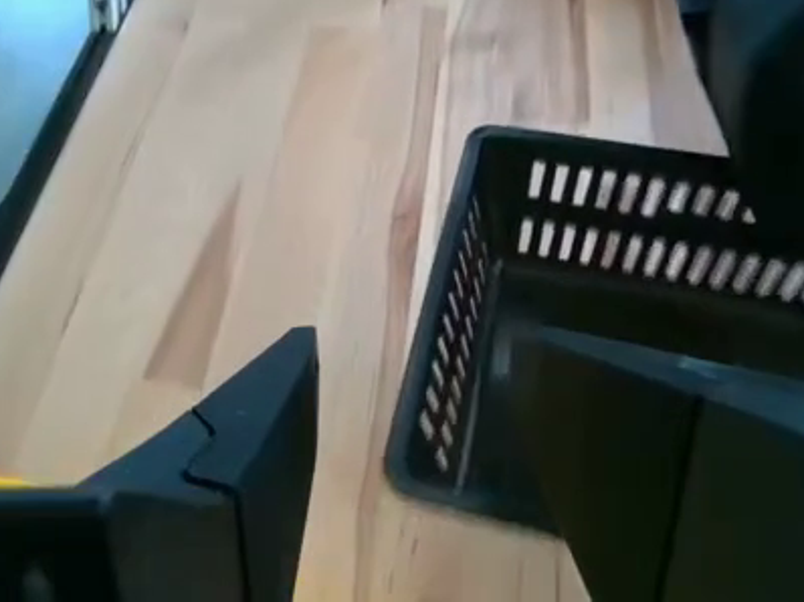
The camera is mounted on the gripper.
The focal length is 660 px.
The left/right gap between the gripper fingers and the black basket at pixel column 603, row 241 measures 9.1 centimetres right.
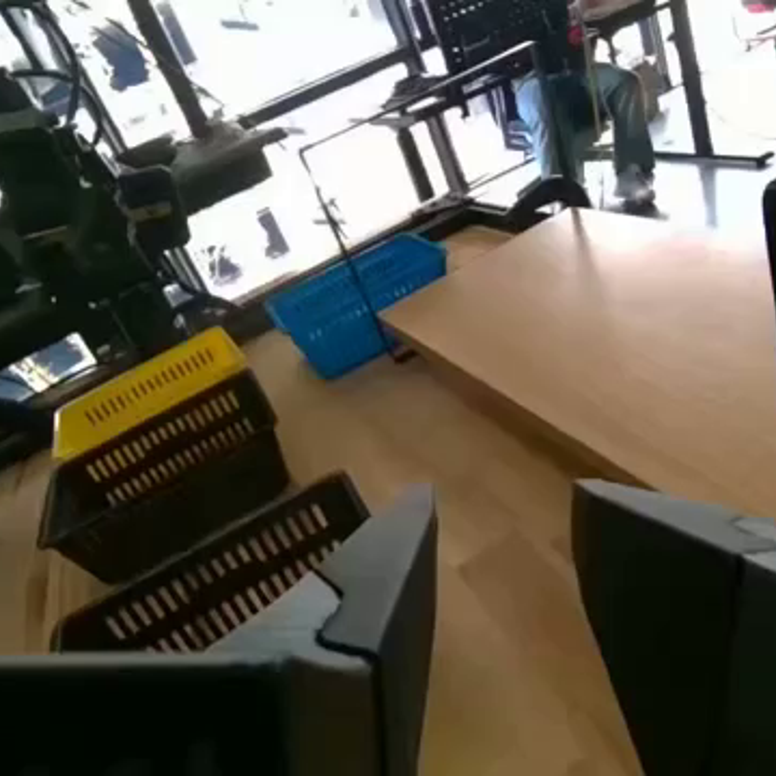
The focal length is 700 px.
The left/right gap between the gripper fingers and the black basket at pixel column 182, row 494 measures 17.0 centimetres left.
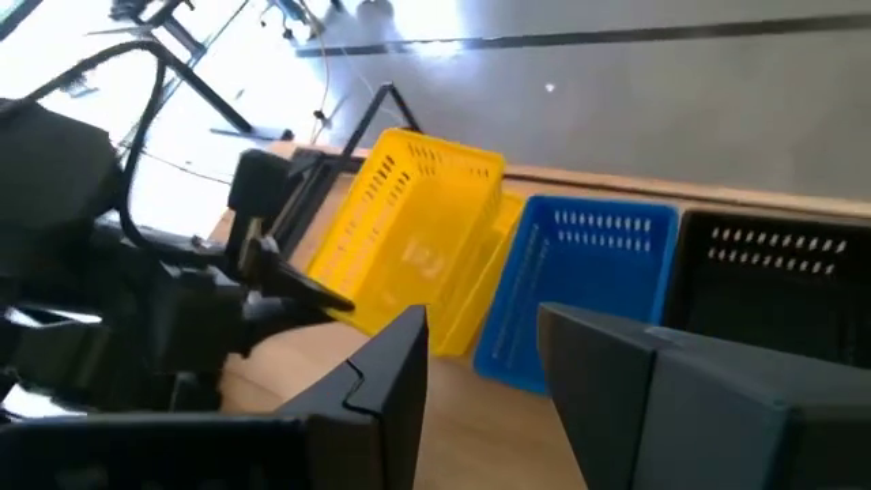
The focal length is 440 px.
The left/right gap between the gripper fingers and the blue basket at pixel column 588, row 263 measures 11.9 centimetres right.
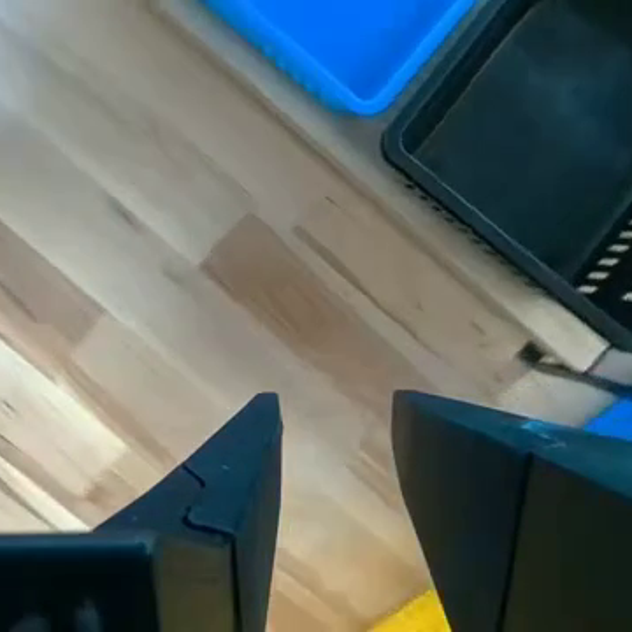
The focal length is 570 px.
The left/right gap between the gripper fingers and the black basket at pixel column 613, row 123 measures 14.3 centimetres right.
